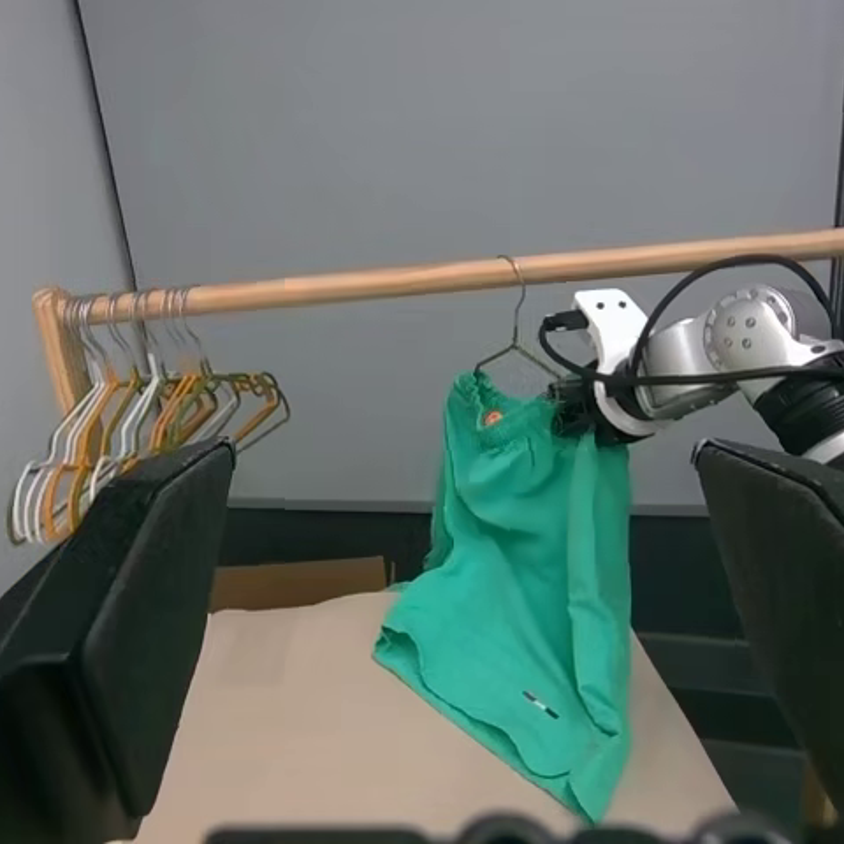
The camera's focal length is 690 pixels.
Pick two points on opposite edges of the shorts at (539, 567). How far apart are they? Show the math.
Real span ≈ 23.9 cm
Opposite edges: (487, 748), (580, 429)
Span in the image = sqrt((580 - 487)^2 + (748 - 429)^2) = 332 px
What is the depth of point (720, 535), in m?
0.10
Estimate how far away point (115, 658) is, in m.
0.07
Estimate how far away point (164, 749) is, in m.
0.08
